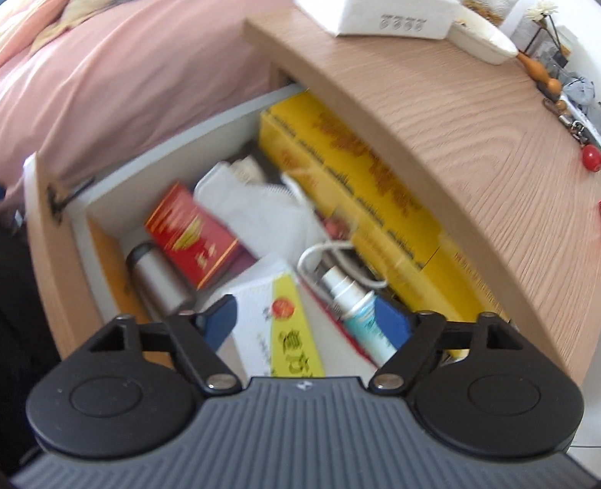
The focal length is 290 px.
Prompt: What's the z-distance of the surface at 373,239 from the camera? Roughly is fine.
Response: 22 centimeters

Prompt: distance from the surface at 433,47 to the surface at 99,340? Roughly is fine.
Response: 32 centimeters

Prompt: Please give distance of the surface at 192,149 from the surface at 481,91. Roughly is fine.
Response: 27 centimeters

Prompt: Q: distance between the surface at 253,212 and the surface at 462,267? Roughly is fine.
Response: 17 centimeters

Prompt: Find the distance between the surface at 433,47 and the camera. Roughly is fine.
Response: 21 centimeters

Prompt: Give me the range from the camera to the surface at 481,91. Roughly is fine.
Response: 19 centimeters

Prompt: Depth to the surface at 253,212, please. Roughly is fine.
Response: 23 centimeters

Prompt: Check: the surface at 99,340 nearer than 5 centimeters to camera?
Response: No

